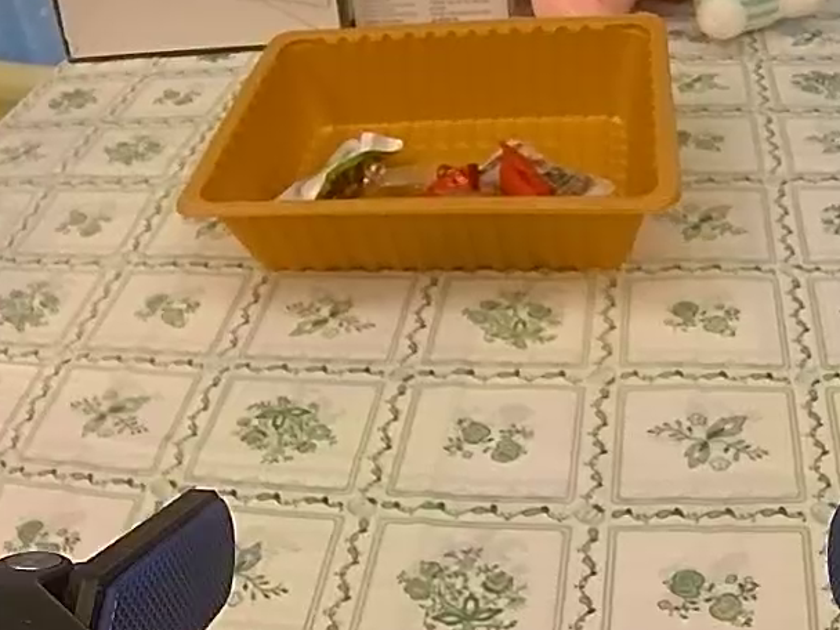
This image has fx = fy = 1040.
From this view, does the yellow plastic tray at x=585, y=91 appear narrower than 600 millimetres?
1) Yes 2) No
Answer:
1) Yes
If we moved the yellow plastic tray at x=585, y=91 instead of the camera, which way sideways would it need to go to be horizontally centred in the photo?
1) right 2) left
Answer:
2) left
